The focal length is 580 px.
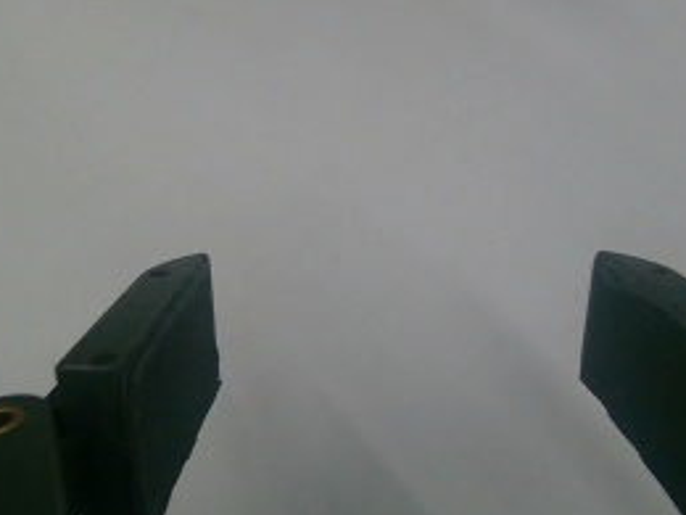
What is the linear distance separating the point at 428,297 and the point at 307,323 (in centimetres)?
3.7

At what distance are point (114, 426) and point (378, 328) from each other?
0.336 feet

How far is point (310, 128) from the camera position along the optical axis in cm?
20.5

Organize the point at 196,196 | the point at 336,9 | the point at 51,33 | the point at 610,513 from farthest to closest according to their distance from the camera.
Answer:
the point at 336,9, the point at 51,33, the point at 196,196, the point at 610,513

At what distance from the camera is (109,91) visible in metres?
0.206

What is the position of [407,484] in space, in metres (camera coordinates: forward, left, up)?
(0.139, -0.016, -0.055)

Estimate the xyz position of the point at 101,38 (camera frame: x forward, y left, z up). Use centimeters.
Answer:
(22.2, 9.4, 8.5)

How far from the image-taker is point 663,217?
0.649 ft

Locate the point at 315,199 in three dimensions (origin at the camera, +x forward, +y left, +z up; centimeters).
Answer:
(18.6, 0.9, 1.9)

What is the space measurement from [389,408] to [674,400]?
0.275 feet

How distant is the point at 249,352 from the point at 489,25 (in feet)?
0.621

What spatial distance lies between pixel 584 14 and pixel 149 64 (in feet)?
0.661

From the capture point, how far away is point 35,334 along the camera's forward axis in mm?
151

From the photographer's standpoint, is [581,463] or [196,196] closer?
[581,463]

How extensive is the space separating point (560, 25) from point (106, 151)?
20.7 centimetres

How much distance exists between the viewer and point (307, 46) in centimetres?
23.2

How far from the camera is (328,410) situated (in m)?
0.147

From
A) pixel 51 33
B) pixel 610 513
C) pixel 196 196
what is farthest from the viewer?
pixel 51 33

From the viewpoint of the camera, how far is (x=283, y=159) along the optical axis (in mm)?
195

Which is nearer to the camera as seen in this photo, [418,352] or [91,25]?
[418,352]

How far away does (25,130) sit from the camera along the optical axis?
0.625 ft

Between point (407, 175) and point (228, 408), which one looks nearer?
point (228, 408)

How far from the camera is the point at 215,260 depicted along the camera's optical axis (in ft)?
0.555
